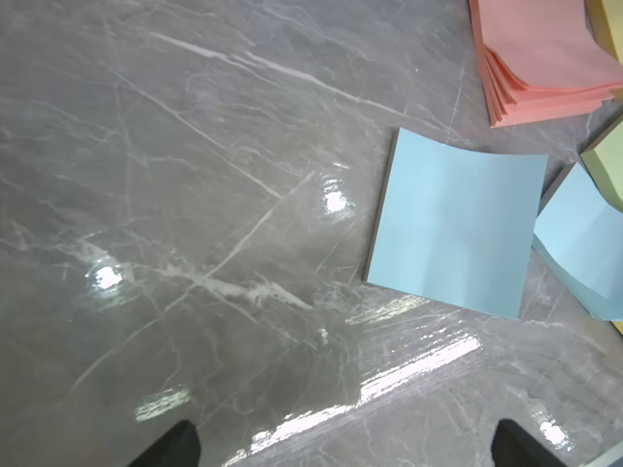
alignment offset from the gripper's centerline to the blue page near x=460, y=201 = 6.0 centimetres to the right, 4.1 centimetres up.
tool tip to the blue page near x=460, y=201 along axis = 9.9 centimetres.
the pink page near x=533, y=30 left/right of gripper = Right.
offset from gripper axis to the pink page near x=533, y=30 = 10.9 centimetres to the right, 12.0 centimetres up.
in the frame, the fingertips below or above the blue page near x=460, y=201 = Below.
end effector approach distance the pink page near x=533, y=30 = 15.6 centimetres.
